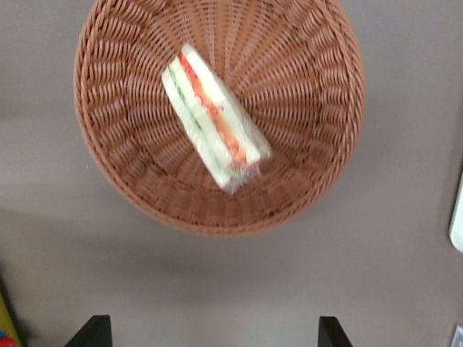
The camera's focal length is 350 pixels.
Query: In the frame, which way do you look from the sandwich to find the basket weave: down or up?
(a) down
(b) up
Result: b
Query: Does pushing the gripper 5 inches ahead make its fingertips overshoot the basket weave?
(a) Yes
(b) No
Result: b
Query: Relative to the gripper, is the basket weave on the right or the left in this photo?
(a) left
(b) right
Result: b
